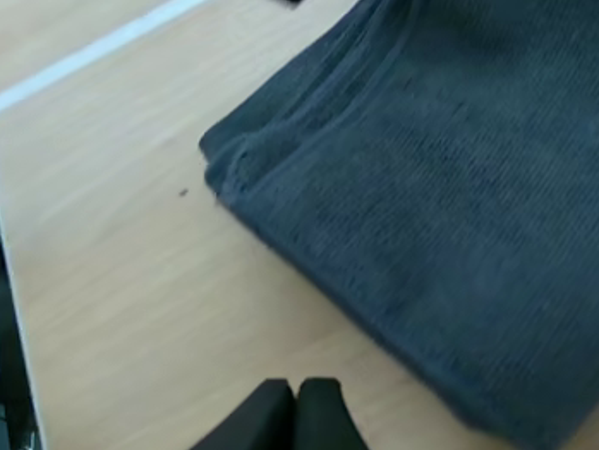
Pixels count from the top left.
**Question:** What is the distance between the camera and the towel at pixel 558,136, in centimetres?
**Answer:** The towel at pixel 558,136 sits about 23.2 cm away.

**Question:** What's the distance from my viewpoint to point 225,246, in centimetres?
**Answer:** Looks like 28.9 cm.

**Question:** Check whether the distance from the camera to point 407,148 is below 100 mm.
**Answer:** no

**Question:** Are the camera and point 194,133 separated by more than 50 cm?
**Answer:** no

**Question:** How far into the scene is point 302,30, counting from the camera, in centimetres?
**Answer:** Roughly 31.9 cm from the viewpoint.

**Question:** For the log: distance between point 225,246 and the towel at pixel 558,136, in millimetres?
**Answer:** Somewhere around 143 mm.

